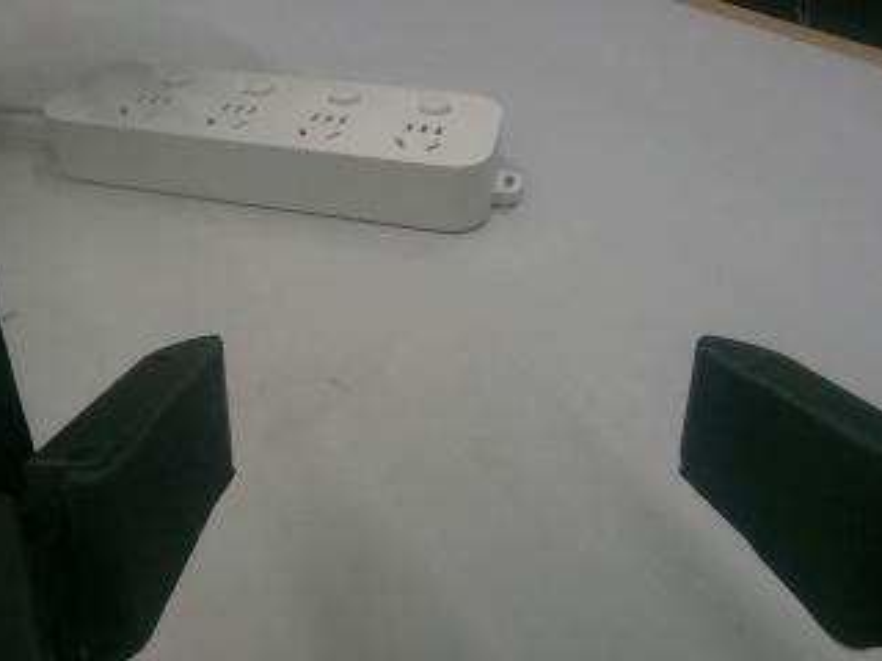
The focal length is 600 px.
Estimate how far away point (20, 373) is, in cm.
19.5
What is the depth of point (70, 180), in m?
0.280
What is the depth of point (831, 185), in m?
0.284
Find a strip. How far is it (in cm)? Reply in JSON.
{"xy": [279, 141], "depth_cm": 24.4}
